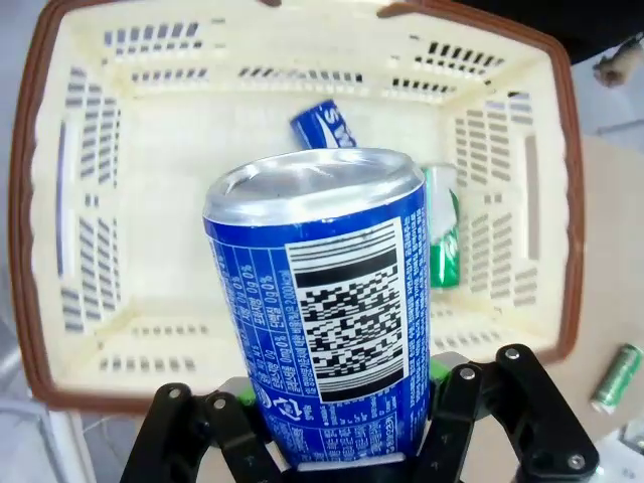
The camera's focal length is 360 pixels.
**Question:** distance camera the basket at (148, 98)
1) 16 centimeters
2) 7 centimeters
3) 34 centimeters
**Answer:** 3)

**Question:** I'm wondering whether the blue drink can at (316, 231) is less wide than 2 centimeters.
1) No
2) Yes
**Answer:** 1)

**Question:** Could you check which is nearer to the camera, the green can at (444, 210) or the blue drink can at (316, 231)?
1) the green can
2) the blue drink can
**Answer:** 2)

